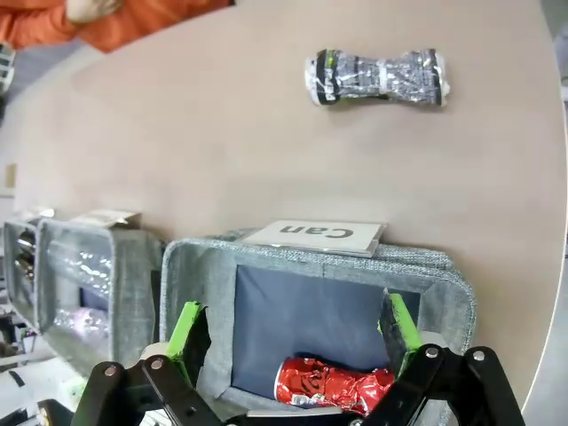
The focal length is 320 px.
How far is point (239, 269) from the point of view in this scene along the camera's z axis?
35.7cm

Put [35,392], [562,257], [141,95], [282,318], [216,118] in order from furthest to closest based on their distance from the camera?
[35,392] → [141,95] → [216,118] → [282,318] → [562,257]

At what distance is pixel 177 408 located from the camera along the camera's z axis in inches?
2.90

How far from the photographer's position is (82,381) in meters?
0.712

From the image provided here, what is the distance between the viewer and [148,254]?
380 millimetres

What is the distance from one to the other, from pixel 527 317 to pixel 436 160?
0.180 m

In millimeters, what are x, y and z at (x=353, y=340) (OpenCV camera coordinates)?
(69, 121, 304)

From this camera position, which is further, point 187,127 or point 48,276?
point 48,276

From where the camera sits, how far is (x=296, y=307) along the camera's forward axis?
0.329 metres

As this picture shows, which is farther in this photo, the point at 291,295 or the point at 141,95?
the point at 141,95

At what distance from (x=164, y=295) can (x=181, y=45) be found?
0.365 m

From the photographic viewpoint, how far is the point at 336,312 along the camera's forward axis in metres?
0.311

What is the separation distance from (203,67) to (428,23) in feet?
0.971

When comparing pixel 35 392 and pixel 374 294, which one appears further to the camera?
pixel 35 392

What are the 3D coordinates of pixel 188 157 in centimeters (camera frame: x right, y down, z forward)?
(-12.7, -8.2, 40.9)

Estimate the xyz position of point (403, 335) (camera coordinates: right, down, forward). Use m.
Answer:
(0.044, 0.042, 0.108)

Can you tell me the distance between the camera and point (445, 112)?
276mm

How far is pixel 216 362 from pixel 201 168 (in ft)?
0.807

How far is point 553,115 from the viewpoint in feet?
0.739

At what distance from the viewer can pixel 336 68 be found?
10.78 inches

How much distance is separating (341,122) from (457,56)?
14.6 cm

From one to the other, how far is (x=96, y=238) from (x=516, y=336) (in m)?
0.524

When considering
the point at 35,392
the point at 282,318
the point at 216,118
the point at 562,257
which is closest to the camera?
the point at 562,257
